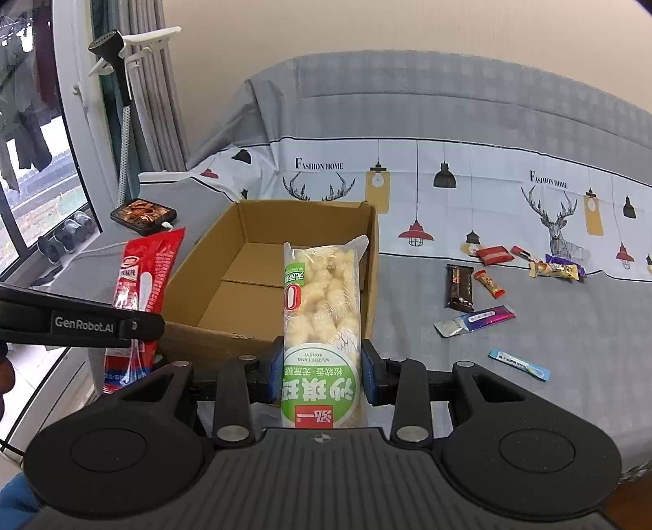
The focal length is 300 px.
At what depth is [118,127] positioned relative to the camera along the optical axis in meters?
0.772

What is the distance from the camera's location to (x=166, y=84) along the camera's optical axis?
0.889m

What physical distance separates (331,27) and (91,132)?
3.142ft

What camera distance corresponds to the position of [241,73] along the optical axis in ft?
2.852

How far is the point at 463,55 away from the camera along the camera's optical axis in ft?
1.933

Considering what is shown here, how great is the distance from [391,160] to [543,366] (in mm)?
566

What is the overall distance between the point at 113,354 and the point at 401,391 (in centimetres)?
21.2

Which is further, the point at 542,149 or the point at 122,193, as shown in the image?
the point at 122,193

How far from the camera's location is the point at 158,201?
21.39 inches

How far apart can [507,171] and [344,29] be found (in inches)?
24.88

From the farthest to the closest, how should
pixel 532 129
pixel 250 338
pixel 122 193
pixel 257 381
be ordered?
pixel 122 193
pixel 532 129
pixel 250 338
pixel 257 381

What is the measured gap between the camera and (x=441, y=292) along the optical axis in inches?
21.14

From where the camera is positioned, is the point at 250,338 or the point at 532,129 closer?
the point at 250,338

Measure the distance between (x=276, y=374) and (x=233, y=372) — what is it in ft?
0.071

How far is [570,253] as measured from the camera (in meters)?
0.547

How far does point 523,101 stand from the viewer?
0.578m

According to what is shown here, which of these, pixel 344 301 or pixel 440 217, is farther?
pixel 440 217

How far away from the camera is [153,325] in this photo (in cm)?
15.4

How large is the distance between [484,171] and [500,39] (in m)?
0.468

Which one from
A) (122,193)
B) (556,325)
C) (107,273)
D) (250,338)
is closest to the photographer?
(250,338)

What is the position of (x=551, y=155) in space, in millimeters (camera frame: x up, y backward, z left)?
(310, -589, -593)

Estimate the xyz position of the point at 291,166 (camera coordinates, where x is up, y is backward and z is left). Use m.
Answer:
(0.274, -0.749, 0.084)

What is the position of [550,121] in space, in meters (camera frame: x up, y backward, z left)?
(0.405, -0.569, -0.601)
